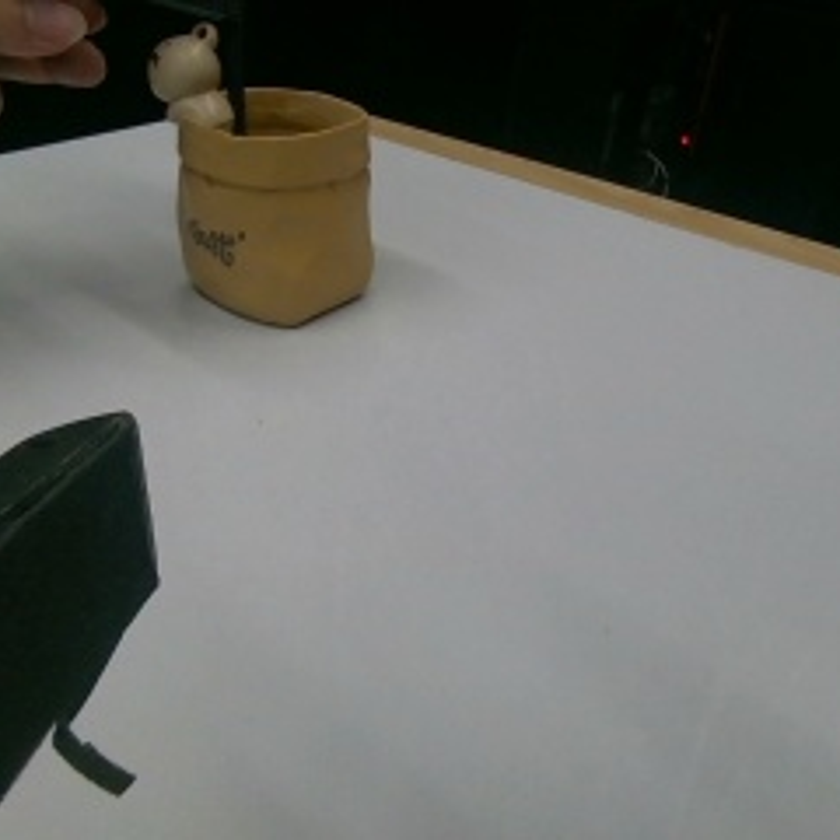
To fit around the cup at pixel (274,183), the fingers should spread 75mm.
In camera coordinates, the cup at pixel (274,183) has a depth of 278mm.
